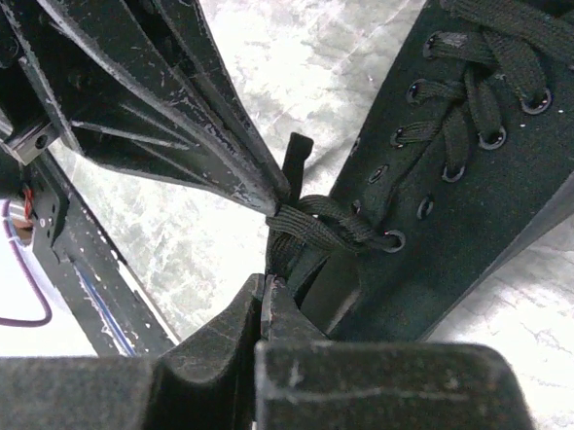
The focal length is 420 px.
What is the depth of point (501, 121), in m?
0.135
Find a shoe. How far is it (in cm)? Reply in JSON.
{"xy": [536, 87], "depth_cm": 12.8}
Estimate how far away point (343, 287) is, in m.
0.161
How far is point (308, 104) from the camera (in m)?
0.233
